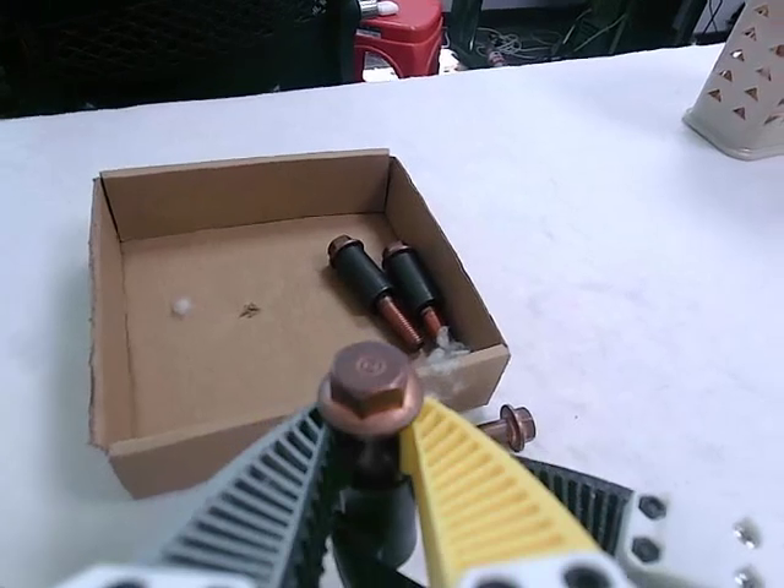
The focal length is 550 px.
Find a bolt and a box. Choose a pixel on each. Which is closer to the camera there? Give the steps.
Bolt: pixel (512, 429), depth ~ 26.1 cm
Box: pixel (224, 235), depth ~ 35.2 cm
Compare the depths: 26.1 < 35.2
Closer to the camera: bolt
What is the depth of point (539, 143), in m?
0.456
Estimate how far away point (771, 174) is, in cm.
47.6
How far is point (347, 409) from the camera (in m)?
0.115
